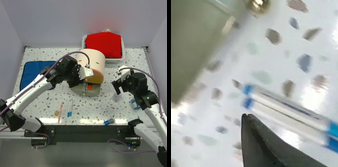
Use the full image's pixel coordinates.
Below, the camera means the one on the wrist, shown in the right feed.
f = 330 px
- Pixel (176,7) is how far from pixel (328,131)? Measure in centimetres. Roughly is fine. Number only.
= 20
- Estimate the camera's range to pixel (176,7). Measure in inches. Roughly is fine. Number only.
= 12
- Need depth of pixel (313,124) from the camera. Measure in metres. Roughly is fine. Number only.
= 0.36
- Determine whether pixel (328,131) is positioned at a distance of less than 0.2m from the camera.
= no
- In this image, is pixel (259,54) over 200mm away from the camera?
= yes
